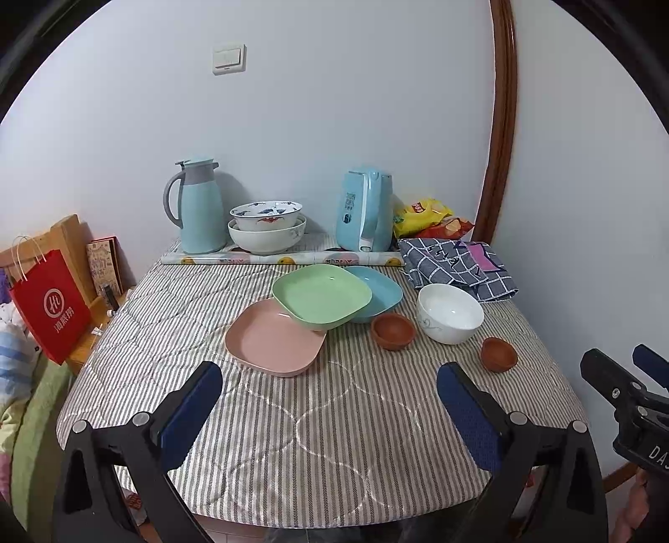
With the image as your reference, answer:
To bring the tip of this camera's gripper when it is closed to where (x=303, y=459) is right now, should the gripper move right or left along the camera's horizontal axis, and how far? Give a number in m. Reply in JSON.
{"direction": "left", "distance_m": 0.030}

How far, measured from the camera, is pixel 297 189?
2.210 ft

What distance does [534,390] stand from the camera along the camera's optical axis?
30.9 centimetres

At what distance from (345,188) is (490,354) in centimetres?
48.5

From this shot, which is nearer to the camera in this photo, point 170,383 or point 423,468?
point 423,468

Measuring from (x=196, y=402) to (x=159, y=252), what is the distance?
2.777ft

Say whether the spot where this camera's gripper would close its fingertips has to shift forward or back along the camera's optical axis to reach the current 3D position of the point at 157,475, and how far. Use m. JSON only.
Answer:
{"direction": "back", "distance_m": 0.087}

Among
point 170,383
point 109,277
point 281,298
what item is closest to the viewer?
point 170,383

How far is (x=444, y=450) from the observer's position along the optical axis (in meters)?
0.250

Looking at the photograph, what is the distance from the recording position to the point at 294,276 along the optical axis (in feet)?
1.471

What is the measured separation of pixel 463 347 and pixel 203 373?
0.419 m

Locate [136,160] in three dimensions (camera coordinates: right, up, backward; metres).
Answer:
(-0.593, 0.399, -0.543)

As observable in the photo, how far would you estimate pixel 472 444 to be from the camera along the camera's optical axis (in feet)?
0.233

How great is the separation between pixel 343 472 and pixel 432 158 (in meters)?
0.775

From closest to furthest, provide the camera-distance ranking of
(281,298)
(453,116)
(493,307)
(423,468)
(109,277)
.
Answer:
(423,468)
(281,298)
(493,307)
(453,116)
(109,277)

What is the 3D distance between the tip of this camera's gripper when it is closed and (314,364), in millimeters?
241

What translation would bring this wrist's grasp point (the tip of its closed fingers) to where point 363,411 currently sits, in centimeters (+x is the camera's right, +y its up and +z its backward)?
(4.2, -11.9, -16.9)

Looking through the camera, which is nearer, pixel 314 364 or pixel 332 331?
pixel 314 364

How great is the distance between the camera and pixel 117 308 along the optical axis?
24.71 inches

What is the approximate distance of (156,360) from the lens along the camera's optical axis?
33.1 cm

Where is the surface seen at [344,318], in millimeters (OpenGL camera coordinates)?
(20, -39, -359)

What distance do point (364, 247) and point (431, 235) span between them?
0.633ft

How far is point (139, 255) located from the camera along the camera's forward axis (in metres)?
0.716

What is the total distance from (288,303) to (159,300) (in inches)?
11.47

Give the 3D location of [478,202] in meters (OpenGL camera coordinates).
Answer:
(0.497, 0.298, -0.726)

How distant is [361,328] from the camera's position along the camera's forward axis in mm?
429

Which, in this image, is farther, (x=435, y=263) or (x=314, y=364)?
(x=435, y=263)
